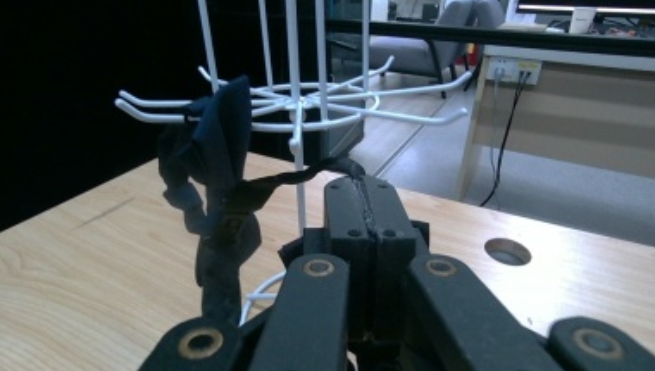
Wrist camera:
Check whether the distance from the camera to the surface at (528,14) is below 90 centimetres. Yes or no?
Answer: no
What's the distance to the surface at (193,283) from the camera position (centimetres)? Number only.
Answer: 37.5
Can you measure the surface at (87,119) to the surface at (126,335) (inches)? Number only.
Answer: 42.8
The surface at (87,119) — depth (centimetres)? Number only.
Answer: 117.3
